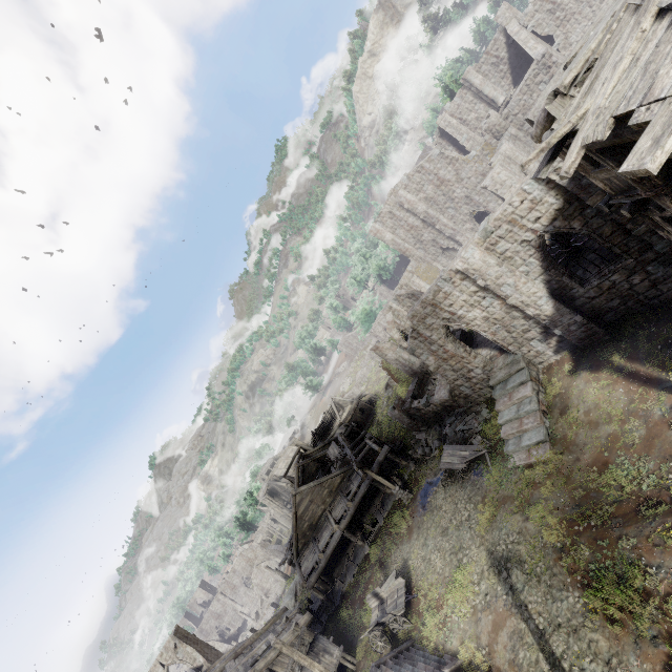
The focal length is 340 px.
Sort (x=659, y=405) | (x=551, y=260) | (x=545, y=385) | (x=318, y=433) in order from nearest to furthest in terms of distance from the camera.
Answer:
1. (x=659, y=405)
2. (x=551, y=260)
3. (x=545, y=385)
4. (x=318, y=433)

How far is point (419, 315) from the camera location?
1920cm

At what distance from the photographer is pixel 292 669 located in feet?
64.3

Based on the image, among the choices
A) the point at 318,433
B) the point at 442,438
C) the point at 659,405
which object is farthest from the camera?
the point at 318,433

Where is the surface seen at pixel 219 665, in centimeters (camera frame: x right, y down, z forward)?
(-760, 2155, 2200)

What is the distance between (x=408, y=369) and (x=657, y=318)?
17.6m

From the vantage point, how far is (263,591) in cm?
6016

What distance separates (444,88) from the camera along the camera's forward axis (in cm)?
4072

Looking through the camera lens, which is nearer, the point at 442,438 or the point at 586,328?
the point at 586,328

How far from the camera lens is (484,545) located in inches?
597

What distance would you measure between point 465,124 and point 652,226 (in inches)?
1384

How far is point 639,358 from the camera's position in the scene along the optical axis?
44.2 ft

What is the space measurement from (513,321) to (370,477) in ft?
52.6

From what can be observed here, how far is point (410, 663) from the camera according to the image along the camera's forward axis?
1417cm

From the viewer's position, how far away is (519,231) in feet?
45.9

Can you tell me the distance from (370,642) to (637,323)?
20.9m

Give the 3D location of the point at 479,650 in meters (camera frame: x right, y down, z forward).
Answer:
(5.33, 11.69, 12.49)

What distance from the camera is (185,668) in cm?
5234

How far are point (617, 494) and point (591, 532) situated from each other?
1.76 meters

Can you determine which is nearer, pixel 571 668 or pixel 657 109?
pixel 657 109

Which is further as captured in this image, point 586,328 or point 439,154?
point 439,154

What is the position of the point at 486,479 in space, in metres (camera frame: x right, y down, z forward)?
(7.90, 7.52, 17.62)

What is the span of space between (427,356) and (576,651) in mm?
13859
